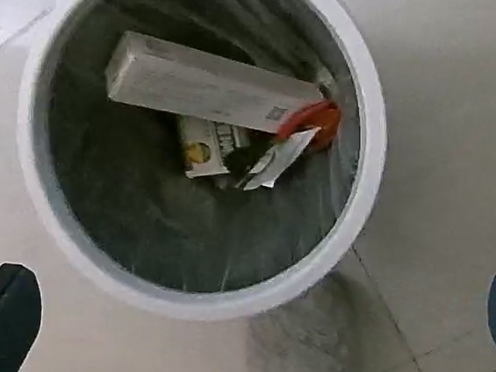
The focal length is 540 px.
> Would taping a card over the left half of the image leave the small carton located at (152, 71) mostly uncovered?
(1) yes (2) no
(2)
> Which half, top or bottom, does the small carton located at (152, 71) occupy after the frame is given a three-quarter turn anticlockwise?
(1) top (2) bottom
(1)
